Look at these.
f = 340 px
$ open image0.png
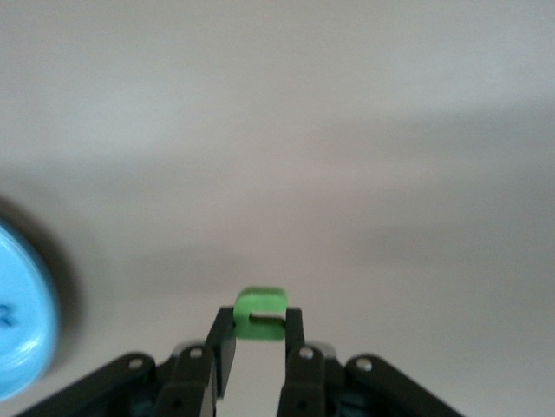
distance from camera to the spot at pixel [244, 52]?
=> 23.8 cm
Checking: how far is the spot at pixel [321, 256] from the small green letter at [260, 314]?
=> 12.9 cm
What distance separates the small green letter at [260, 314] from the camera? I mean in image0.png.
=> 15.4 cm
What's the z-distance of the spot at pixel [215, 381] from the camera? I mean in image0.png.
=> 12.0 cm
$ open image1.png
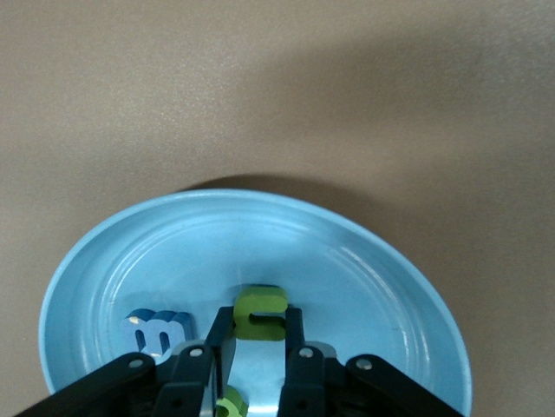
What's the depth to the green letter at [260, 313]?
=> 15.5 cm
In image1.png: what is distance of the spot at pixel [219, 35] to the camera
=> 13.2 cm
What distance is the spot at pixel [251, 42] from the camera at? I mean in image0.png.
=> 23.6 cm
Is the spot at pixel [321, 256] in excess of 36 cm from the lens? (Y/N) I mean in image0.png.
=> N
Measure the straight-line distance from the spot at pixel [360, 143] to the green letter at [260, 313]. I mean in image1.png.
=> 8.8 cm
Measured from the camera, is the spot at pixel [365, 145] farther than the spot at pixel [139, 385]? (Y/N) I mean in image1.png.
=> Y
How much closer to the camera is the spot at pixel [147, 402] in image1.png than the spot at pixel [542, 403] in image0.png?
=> 19.3 cm
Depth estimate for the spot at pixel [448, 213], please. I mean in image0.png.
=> 26.0 cm
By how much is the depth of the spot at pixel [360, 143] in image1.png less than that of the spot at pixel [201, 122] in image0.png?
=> 11.4 cm
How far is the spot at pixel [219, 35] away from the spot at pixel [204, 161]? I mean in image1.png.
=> 5.1 cm
